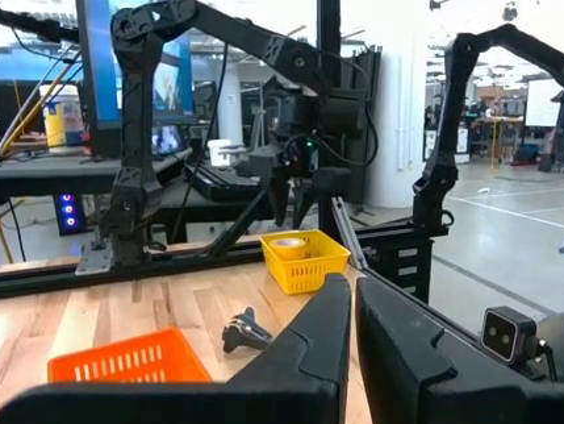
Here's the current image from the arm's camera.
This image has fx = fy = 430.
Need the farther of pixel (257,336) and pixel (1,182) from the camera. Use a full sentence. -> In this photo, of pixel (257,336) and pixel (1,182), the more distant one is pixel (1,182).
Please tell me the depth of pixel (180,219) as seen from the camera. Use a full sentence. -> Relative to the camera, pixel (180,219) sits at a depth of 89.2 cm.
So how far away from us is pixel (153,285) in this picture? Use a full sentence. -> Pixel (153,285) has a depth from the camera of 68.0 cm.
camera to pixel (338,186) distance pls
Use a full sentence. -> Pixel (338,186) has a depth from the camera of 67.6 cm.
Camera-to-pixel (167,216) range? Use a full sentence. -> Seen from the camera, pixel (167,216) lies at a depth of 89.5 cm.
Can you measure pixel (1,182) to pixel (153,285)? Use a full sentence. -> The segment joining pixel (1,182) and pixel (153,285) has a length of 45.0 cm.
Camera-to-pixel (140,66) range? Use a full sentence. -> In camera coordinates, pixel (140,66) has a depth of 63.8 cm.
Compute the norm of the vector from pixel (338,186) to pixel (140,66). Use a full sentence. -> From pixel (338,186) to pixel (140,66) it is 34.5 cm.
